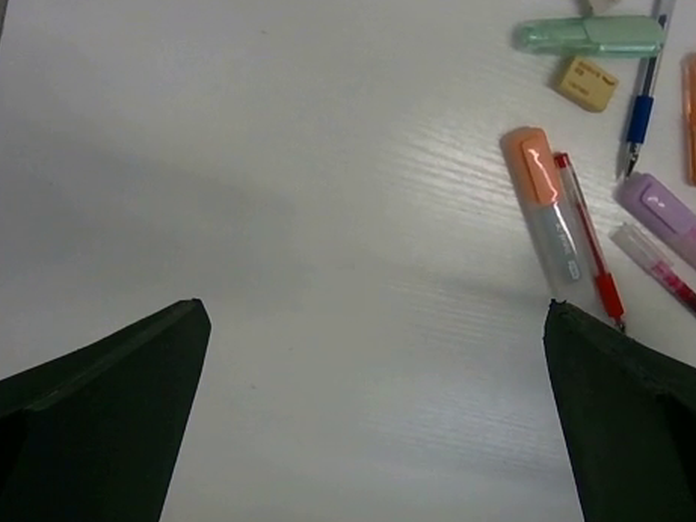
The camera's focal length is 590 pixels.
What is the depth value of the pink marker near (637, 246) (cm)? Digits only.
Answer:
38.4
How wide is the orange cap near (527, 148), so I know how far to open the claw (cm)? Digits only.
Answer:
2.7
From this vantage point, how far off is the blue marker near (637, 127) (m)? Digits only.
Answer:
0.364
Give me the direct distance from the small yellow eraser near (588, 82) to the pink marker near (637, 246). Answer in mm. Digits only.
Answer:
113
